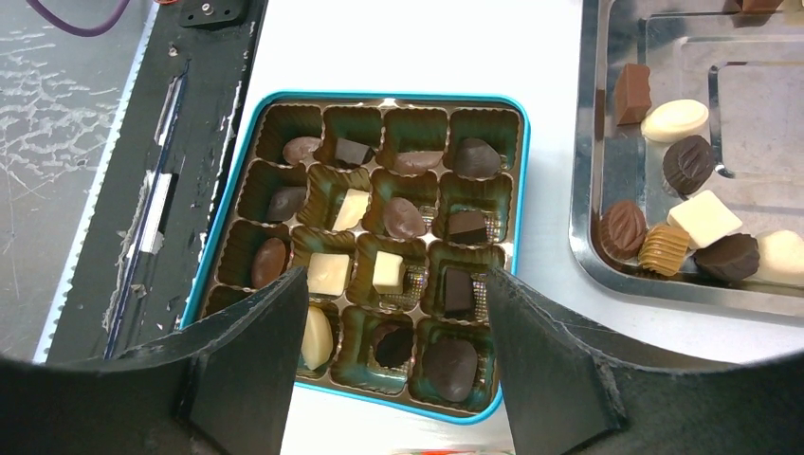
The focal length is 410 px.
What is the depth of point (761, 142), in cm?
25.9
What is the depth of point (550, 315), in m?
0.10
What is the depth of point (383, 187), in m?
0.27
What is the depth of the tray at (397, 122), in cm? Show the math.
Actual size ≈ 18.4 cm
Opposite edges: (337, 393), (371, 94)
Apparent size = √((371 - 337)² + (393 - 94)²) = 301 px
Depth = focal length · actual size / apparent size = 410 · 18.4 / 301 = 25.1 cm
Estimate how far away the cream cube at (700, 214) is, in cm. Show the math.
Actual size ≈ 2.7 cm
Opposite edges: (691, 198), (715, 240)
Apparent size = √((715 - 691)² + (240 - 198)²) = 48 px
Depth = focal length · actual size / apparent size = 410 · 2.7 / 48 = 23.1 cm
